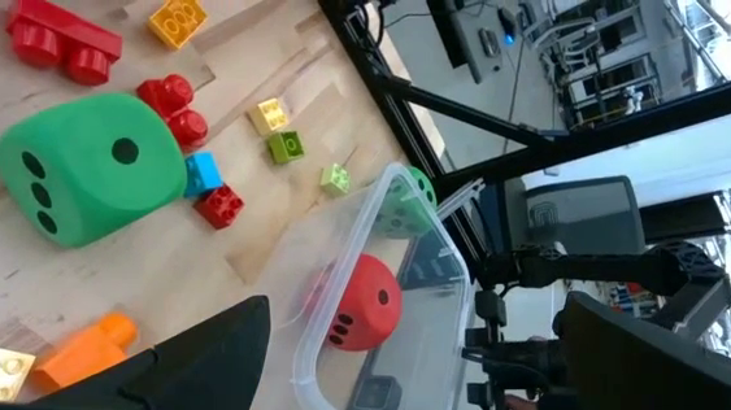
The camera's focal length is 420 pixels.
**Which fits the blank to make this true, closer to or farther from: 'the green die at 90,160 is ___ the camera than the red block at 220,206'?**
Closer to

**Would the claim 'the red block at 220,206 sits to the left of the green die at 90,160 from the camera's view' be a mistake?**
Yes

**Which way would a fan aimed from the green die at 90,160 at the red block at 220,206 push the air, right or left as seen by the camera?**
Right

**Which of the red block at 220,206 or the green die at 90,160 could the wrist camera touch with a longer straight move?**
The red block

